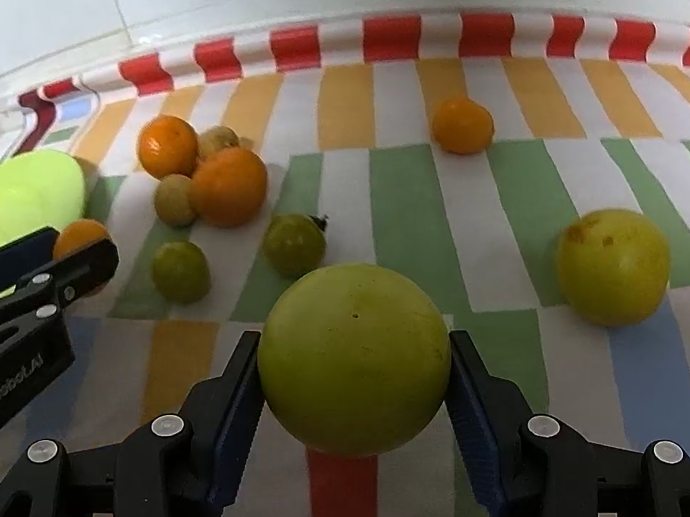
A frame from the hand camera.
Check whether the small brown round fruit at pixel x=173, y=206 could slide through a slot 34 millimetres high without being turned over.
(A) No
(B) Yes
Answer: (B) Yes
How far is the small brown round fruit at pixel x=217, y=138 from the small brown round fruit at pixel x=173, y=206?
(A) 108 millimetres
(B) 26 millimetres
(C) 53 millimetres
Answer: (C) 53 millimetres
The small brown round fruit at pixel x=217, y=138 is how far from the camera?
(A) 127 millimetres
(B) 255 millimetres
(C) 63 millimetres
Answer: (B) 255 millimetres
